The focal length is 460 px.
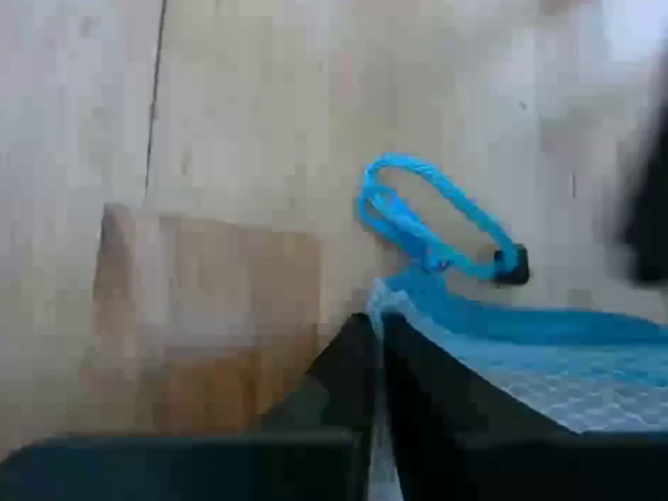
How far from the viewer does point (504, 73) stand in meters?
0.144

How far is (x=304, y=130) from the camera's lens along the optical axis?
0.104m

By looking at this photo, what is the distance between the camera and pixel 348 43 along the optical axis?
11.3 centimetres

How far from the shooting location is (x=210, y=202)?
0.297 ft

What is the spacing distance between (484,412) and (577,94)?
0.142 m

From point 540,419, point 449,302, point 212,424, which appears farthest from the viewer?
point 449,302

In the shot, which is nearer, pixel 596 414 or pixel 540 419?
pixel 540 419

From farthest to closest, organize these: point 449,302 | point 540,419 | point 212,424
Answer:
1. point 449,302
2. point 212,424
3. point 540,419

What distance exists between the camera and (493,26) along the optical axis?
0.143 m

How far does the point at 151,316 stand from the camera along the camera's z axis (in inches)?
3.25

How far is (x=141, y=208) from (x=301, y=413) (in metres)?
0.048

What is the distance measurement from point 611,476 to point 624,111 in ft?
0.601

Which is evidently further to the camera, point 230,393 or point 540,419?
point 230,393

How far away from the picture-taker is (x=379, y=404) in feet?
0.305

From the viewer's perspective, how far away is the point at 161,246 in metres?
0.085

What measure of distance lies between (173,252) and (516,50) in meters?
0.126

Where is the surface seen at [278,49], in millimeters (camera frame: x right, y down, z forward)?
(-12, -45, 102)

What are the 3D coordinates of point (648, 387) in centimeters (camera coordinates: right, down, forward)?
(9.6, 4.2, 13.9)

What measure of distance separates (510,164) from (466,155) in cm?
1.9

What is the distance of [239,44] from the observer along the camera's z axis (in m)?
0.098

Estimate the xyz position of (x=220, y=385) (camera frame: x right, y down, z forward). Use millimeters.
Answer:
(-22, 26, 87)

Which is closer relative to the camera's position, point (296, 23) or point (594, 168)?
point (296, 23)

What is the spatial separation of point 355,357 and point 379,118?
0.063 m
